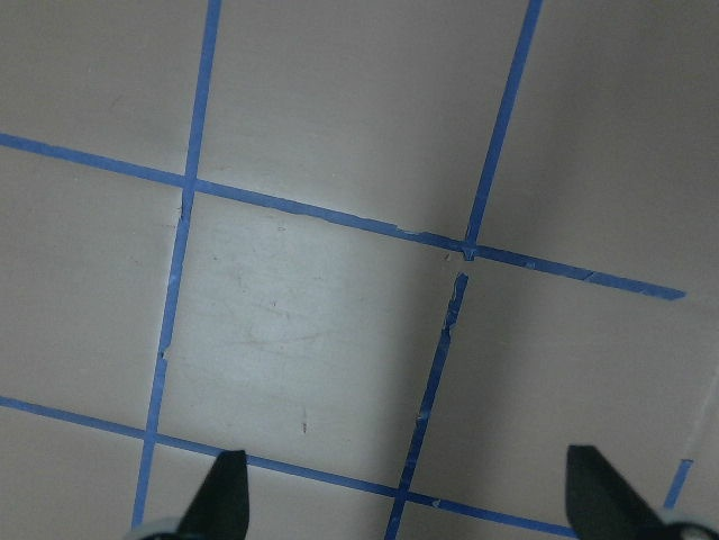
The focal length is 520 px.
I'd like the distance from the camera to the spot at x=26, y=42.
(A) 42.6 inches
(B) 26.4 inches
(C) 16.3 inches
(D) 10.1 inches
-> (C)
I'd like the distance from the camera to the spot at x=498, y=167.
(A) 26.2 inches
(B) 6.6 inches
(C) 16.5 inches
(D) 10.4 inches
-> (C)
I'd like the distance from the camera to the spot at x=373, y=82.
(A) 16.1 inches
(B) 9.6 inches
-> (A)
